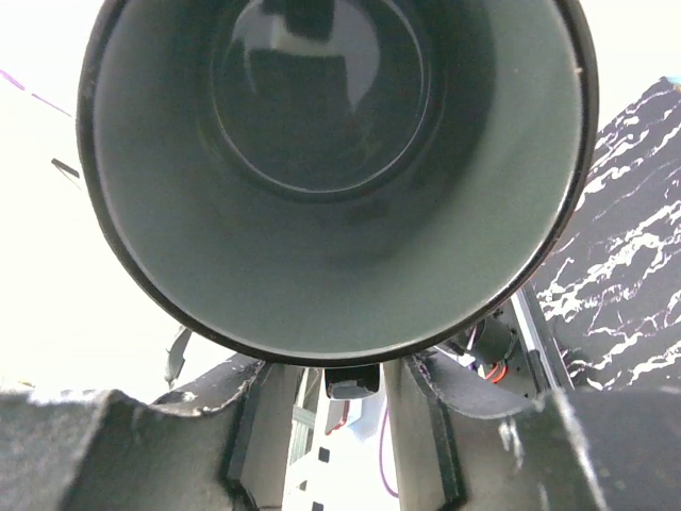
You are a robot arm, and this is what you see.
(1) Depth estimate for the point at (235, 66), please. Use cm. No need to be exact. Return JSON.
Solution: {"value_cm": 12}
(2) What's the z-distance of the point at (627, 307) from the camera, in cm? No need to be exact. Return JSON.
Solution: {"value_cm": 46}
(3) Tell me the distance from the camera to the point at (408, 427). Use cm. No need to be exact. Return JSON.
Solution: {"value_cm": 8}
